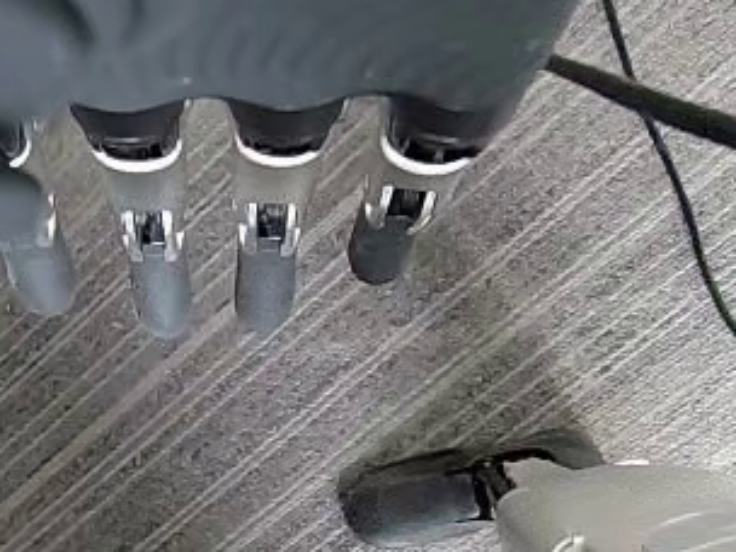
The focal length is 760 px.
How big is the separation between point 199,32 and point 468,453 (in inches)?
21.91

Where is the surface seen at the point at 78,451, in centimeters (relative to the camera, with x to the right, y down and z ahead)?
(-24.3, 14.6, 60.7)

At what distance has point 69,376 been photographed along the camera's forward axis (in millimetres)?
613

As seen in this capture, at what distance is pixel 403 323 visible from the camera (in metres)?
0.62

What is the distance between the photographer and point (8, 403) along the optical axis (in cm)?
61.1

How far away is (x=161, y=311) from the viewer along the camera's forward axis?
202 mm

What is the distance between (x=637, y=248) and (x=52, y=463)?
0.49 m

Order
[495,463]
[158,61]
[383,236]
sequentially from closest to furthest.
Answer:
[158,61] → [383,236] → [495,463]

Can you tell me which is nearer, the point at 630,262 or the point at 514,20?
the point at 514,20

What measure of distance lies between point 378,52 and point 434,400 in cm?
53.8

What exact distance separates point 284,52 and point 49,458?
611 millimetres

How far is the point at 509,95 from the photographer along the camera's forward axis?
4.44 inches

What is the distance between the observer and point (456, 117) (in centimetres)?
11.7

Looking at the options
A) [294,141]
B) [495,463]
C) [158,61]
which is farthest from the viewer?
[495,463]

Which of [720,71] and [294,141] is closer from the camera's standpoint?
[294,141]

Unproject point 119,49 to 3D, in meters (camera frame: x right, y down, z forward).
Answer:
(-0.022, -0.020, 0.071)

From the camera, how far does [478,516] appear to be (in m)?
0.56

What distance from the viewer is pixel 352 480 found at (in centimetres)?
60.4

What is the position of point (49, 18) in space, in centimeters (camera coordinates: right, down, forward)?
(-2.4, -1.9, 5.9)

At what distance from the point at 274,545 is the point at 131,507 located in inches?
4.98

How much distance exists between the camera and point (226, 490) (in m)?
0.60

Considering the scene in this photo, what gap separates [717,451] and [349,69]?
59.1 cm

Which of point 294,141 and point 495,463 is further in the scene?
point 495,463
